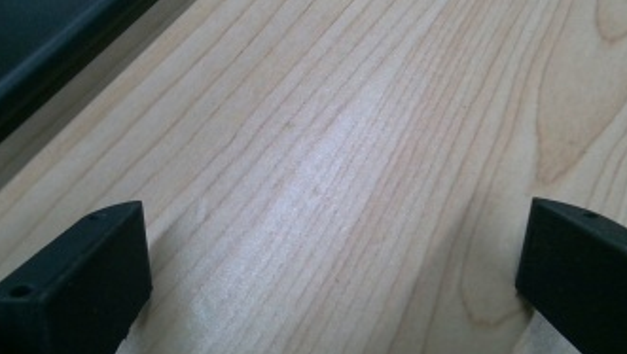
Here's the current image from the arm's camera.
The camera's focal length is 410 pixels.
How far off is the surface at (x=302, y=211) from whoever took this picture?
0.113m
What's the depth to the surface at (x=514, y=188)?
0.120m
the surface at (x=129, y=339) further from lens than the surface at (x=417, y=137)
no
I'm wondering how far the surface at (x=514, y=188) is from the surface at (x=302, y=211).
0.061m
Between the surface at (x=465, y=53) and the surface at (x=601, y=231), which is at greater depth?
the surface at (x=465, y=53)
Measure the straight-line distance from the surface at (x=417, y=137) to the surface at (x=465, y=53).
0.037m
